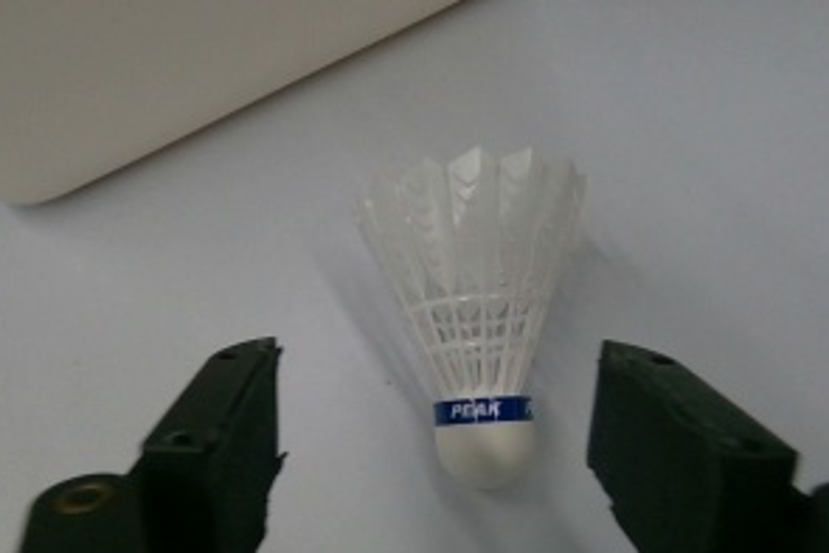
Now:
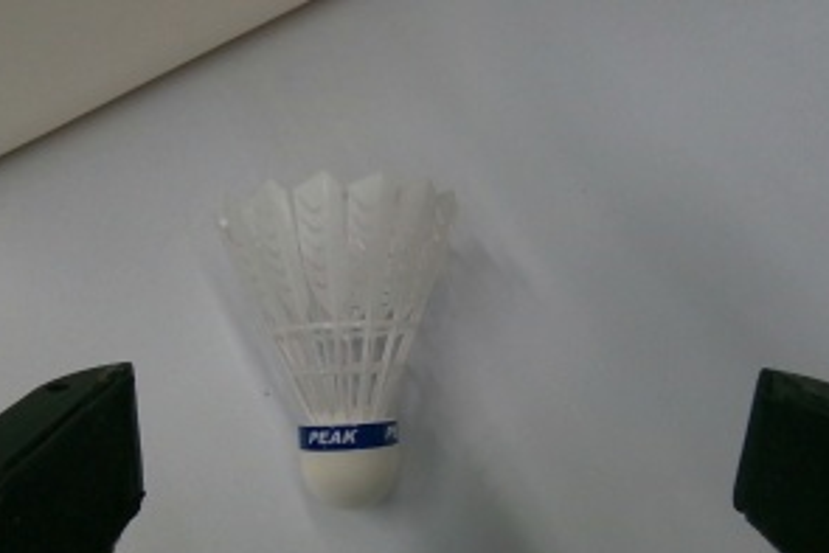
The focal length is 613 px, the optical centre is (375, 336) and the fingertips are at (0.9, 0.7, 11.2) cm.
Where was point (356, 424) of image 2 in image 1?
[497, 397]
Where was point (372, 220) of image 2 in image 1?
[521, 193]
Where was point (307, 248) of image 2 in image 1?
[459, 220]
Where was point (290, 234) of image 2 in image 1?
[444, 207]
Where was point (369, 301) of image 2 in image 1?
[515, 273]
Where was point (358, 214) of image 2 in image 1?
[508, 188]
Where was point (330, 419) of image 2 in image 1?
[470, 393]
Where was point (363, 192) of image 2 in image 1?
[514, 166]
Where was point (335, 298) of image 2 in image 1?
[483, 270]
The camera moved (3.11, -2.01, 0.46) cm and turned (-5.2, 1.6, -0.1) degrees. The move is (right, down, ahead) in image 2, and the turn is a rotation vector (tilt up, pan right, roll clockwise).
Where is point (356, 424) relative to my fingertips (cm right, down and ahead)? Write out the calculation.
Same point in image 1: (497, 397)
Lens distortion: small
With the camera's turn undone = (497, 397) rotated by (5.2, -1.6, 0.1) degrees = (479, 341)
Parallax in x = 479 - 356 = 123 px
Pixels from centre = 479 - 375 = 104 px
Depth = (focal length × move right - pixels from centre × move ahead) / parallax = (613 × 3.11 - 104 × 0.46) / 123 = (1906.43 - 47.84) / 123 = 1858.59 / 123 = 15.1 cm
Right of the camera = (x - centre x) × depth / focal length = (356 - 375) × 15.1 / 613 = -0.5 cm
Down from the camera = (y - centre y) × depth / focal length = (424 - 336) × 15.1 / 613 = 2.2 cm
Offset = (right, down, depth) - fingertips = (-0.5, 2.2, 15.1) - (0.9, 0.7, 11.2) = (-1.4, 1.5, 3.9) cm
Would the fingertips close on that exact spot? no
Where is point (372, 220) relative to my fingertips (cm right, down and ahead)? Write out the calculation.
Same point in image 1: (521, 193)
Lens distortion: small
With the camera's turn undone = (521, 193) rotated by (5.2, -1.6, 0.1) degrees = (507, 134)
Parallax in x = 507 - 372 = 135 px
Pixels from centre = 507 - 375 = 132 px
Depth = (focal length × move right - pixels from centre × move ahead) / parallax = (613 × 3.11 - 132 × 0.46) / 135 = (1906.43 - 60.72) / 135 = 1845.71 / 135 = 13.7 cm
Right of the camera = (x - centre x) × depth / focal length = (372 - 375) × 13.7 / 613 = -0.1 cm
Down from the camera = (y - centre y) × depth / focal length = (220 - 336) × 13.7 / 613 = -2.6 cm
Offset = (right, down, depth) - fingertips = (-0.1, -2.6, 13.7) - (0.9, 0.7, 11.2) = (-1.0, -3.3, 2.5) cm
Would the fingertips close on that exact spot? no
